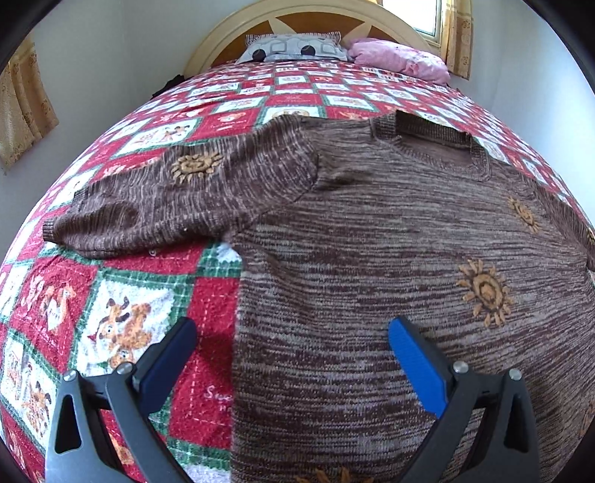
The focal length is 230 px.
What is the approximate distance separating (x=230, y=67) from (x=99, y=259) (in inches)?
45.78

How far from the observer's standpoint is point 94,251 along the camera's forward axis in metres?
0.14

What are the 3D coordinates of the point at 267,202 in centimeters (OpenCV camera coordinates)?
(-2.1, -2.7, 16.0)

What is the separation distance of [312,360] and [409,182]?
17.0 cm

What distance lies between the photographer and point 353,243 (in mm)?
140

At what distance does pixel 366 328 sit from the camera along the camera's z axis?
10.6cm

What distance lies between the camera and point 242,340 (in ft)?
0.32

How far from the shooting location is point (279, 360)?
9.3cm

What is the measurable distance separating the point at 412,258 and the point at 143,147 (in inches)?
14.35

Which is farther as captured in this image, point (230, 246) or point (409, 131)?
point (409, 131)

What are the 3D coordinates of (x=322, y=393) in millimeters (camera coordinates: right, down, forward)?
(11, 66, 84)

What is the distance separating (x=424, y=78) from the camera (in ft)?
2.76

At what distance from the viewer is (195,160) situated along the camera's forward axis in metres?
0.21

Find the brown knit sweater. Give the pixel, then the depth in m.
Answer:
(373, 260), 0.132 m

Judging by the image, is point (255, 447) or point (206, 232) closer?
point (255, 447)

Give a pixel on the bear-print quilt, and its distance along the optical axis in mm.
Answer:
(141, 297), 118 mm

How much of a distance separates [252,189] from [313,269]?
88 millimetres

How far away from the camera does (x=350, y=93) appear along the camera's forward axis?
405 millimetres

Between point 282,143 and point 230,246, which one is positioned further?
point 282,143
